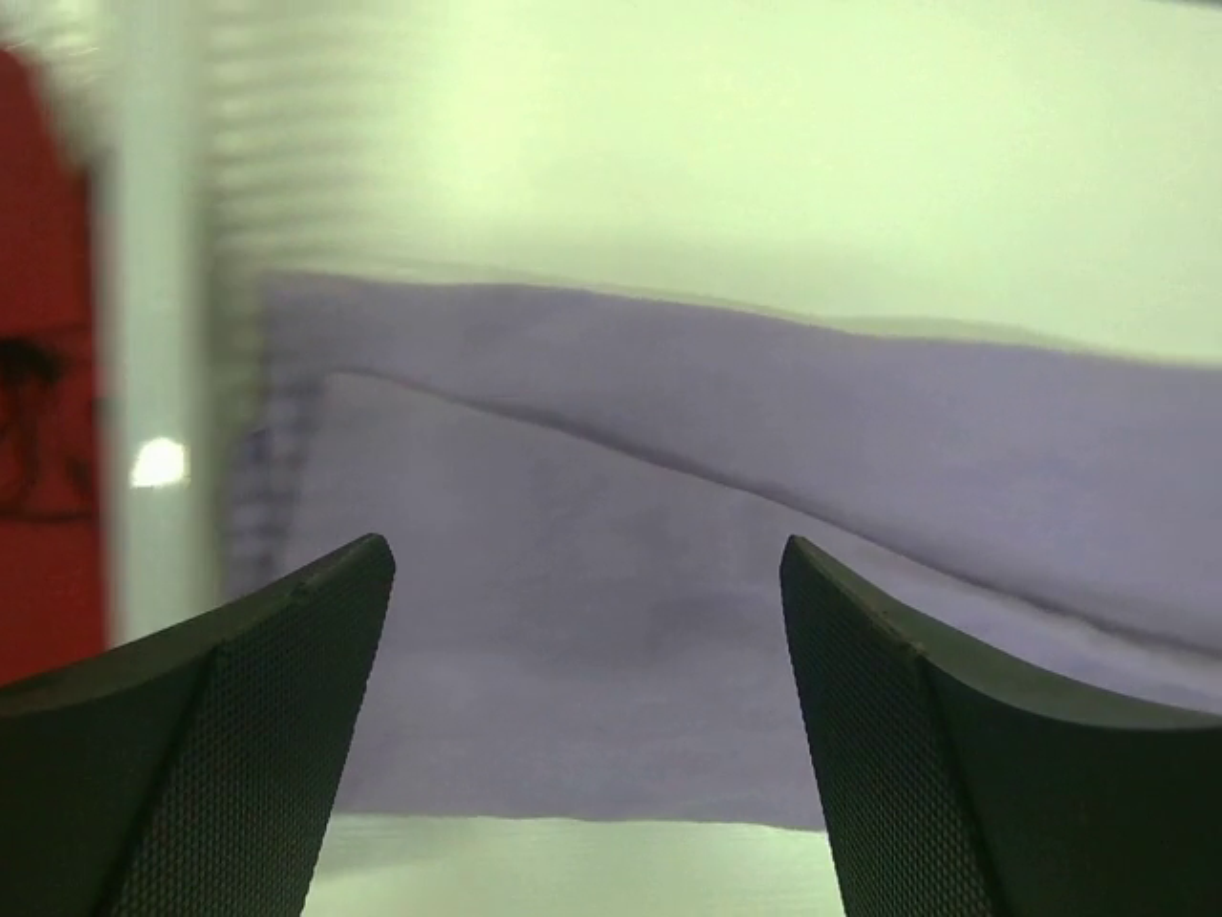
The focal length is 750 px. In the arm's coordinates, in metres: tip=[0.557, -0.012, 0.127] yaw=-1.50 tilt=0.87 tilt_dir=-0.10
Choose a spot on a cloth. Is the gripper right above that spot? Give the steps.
Cloth: pixel (764, 574)
Going straight down, the gripper lands at: (532, 504)
Offset right in the image ≈ 0.084 m
Offset up in the image ≈ -0.026 m
Image right, in the arm's axes = (cos(yaw), sin(yaw)) = (cos(-1.50), sin(-1.50)) = (0.071, -0.997)
Image up, in the arm's axes = (-sin(yaw), cos(yaw)) = (0.997, 0.071)
Move = offset right × image right + offset up × image up = 0.084 × (0.071, -0.997) + (-0.026) × (0.997, 0.071) = (-0.020, -0.086) m
Goal = tip + move = (0.557, -0.012) + (-0.020, -0.086) = (0.537, -0.098) m
Distance to move = √((-0.020)² + (-0.086)²) = 0.088 m
Lined up (within 0.02 m)? 0.088 ≥ 0.02, so no
